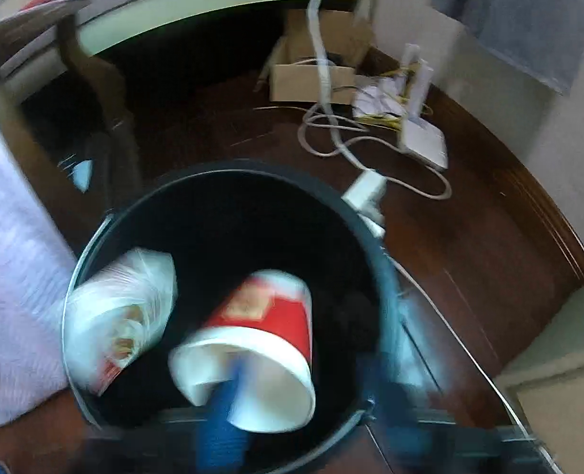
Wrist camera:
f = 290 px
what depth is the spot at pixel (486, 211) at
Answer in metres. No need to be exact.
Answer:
0.53 m
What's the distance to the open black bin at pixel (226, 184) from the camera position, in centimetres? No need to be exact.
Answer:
24 cm
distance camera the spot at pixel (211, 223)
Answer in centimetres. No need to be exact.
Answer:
27 cm
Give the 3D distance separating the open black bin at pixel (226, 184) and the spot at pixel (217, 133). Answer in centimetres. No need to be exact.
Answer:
47 cm
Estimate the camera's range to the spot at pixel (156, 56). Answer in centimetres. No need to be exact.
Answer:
65 cm
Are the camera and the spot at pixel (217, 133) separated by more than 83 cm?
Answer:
no
